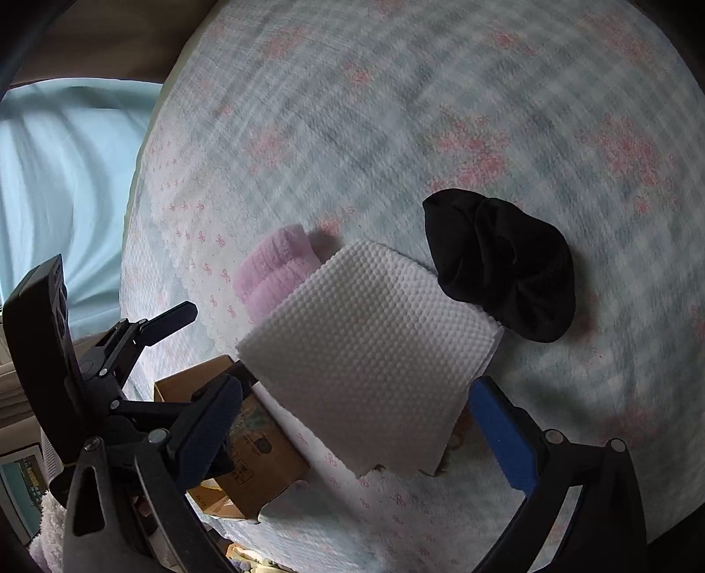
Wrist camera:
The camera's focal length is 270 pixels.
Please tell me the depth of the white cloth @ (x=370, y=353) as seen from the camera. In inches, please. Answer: 5.1
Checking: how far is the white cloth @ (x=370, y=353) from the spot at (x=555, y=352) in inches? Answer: 4.0
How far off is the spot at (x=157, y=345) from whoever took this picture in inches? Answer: 18.9
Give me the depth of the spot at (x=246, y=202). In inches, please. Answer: 8.7
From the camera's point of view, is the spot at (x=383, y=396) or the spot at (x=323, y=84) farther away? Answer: spot at (x=323, y=84)
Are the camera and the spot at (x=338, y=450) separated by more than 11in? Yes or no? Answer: No.
